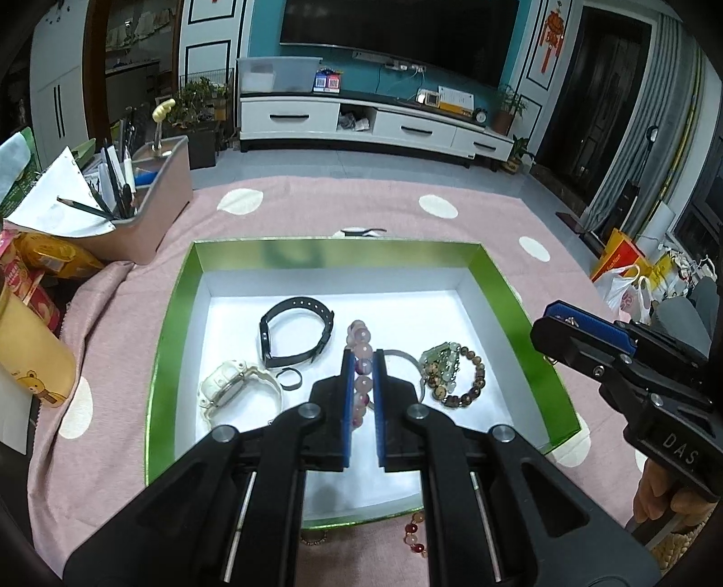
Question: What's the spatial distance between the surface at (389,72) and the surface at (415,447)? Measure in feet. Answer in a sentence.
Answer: Between the surface at (389,72) and the surface at (415,447), the distance is 7.0 ft.

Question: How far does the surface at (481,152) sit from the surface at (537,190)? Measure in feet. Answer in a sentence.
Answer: distance from the surface at (537,190) to the surface at (481,152) is roughly 2.4 ft

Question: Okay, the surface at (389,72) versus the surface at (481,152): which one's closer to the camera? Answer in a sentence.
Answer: In the comparison between the surface at (389,72) and the surface at (481,152), the closer to the camera is the surface at (389,72).

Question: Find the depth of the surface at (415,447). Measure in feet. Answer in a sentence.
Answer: The distance from the camera to the surface at (415,447) is 0.2 ft.

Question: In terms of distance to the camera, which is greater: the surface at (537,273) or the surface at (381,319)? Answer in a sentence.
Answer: Of the surface at (537,273) and the surface at (381,319), the one sitting further away is the surface at (537,273).

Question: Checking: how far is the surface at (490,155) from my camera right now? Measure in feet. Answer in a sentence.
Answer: The surface at (490,155) sits 6.1 ft from the camera.

